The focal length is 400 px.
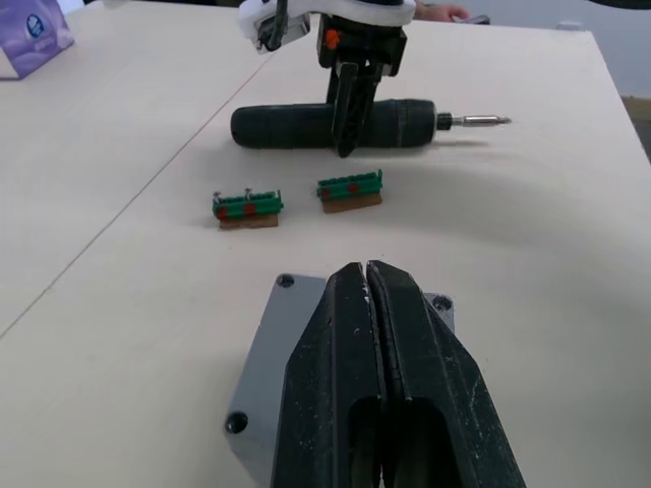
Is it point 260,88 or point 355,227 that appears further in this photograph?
point 260,88

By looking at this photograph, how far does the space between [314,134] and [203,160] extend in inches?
3.79

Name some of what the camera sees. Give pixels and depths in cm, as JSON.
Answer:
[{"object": "lid", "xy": [268, 350], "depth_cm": 14.8}]

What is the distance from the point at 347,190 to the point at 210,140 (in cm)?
14.9

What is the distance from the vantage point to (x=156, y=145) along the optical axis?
358mm

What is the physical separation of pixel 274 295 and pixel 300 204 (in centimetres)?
14.1

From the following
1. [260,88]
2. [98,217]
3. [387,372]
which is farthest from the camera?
[260,88]

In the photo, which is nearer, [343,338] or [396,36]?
[343,338]

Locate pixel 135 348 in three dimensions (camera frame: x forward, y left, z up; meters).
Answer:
(0.214, 0.100, -0.057)

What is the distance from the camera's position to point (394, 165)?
0.327 metres

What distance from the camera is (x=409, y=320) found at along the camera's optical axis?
0.067m

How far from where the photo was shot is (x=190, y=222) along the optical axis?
0.286m

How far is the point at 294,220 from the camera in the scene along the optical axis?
0.286 metres

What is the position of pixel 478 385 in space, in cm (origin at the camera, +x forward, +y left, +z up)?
(6.1, -2.3, -2.2)

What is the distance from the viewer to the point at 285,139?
0.336 metres

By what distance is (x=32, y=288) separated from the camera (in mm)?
248

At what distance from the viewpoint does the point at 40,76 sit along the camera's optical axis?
18.53 inches
